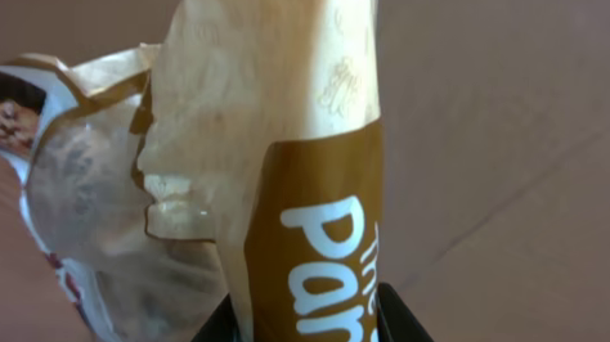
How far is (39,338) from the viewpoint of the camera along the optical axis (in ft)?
1.17

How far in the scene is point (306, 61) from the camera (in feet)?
0.20

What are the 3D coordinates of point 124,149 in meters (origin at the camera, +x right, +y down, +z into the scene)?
(-0.042, -0.005, 0.099)

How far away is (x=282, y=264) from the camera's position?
0.07 meters

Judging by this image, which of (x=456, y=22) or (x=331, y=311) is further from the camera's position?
(x=456, y=22)

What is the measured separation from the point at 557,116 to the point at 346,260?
0.24 m

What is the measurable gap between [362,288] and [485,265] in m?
0.28

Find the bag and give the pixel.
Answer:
[260,115]

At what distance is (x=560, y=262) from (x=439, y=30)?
0.18m

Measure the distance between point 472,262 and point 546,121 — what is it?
12.0cm

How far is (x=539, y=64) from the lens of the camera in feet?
0.79

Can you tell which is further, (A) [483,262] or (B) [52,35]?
(B) [52,35]

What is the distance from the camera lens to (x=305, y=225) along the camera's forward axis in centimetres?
6.3

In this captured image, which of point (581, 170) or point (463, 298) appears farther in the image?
point (463, 298)

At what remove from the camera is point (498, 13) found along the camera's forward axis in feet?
0.79

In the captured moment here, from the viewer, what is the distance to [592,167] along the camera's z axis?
25.4cm

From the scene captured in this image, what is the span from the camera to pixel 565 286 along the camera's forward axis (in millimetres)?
294

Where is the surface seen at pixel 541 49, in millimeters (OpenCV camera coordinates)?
(140, -72, 238)
